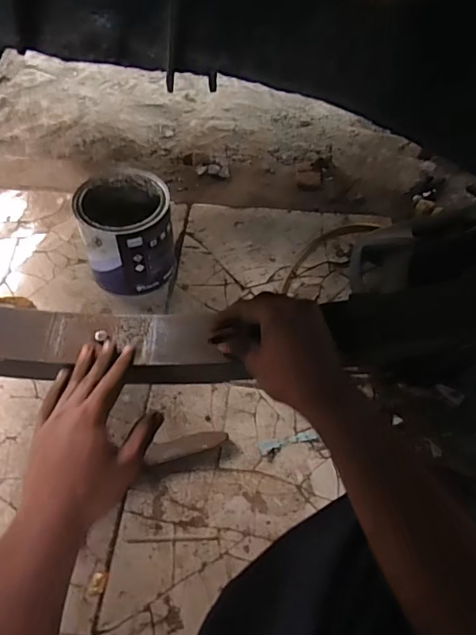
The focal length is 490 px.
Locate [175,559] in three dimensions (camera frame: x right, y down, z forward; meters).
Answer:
(-0.077, 0.298, 0.607)

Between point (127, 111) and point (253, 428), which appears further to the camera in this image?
point (127, 111)

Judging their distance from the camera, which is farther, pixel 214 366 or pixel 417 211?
pixel 417 211

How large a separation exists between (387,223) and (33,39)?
2.573 feet

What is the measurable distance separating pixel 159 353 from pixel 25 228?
0.570m

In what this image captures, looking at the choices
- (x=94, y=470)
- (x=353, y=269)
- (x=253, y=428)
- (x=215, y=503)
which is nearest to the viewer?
(x=94, y=470)

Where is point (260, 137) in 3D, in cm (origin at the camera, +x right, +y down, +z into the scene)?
(4.9, -39.8, 108.7)

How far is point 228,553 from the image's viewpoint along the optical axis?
613 millimetres

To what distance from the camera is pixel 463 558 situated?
356 mm

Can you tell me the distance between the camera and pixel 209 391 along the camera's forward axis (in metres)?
0.751

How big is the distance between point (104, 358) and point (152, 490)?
26.8 centimetres

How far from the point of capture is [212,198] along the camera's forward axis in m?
0.982

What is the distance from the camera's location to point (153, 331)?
515mm

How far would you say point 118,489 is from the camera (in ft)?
1.279

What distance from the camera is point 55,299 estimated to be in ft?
2.741

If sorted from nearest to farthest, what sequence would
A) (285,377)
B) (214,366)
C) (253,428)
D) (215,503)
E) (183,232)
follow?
(285,377) → (214,366) → (215,503) → (253,428) → (183,232)

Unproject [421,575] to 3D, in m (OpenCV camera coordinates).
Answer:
(0.133, 0.188, 0.359)

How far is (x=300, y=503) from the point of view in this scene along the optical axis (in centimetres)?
65.5

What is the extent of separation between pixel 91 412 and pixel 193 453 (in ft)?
0.979

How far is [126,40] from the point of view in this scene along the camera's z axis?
0.249 metres

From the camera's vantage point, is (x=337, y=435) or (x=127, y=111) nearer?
(x=337, y=435)

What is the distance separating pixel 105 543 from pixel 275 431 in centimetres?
26.8

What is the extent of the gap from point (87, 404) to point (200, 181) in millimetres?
699
